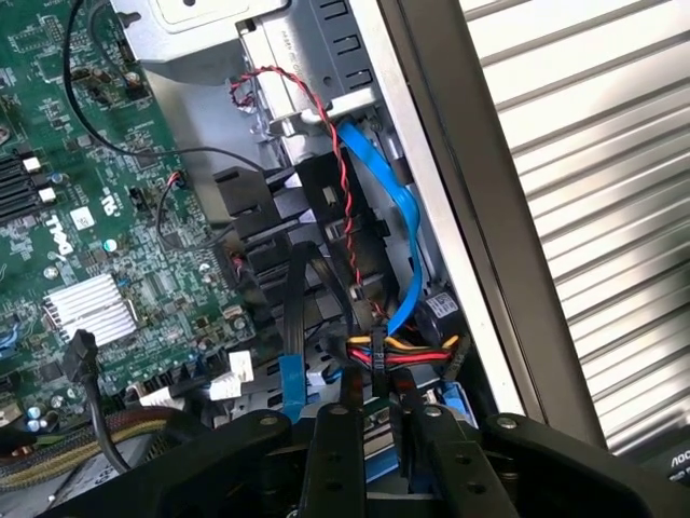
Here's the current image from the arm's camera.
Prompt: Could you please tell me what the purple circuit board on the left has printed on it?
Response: The circuit board on the left is actually green, with white markings printed on it.

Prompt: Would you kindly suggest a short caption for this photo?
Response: Gripper reaching into an open computer case

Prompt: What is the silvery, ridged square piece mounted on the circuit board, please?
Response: It is a heatsink.

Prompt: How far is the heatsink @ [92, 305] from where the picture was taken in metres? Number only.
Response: 0.285

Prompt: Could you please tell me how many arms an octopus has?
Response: An octopus has eight arms.

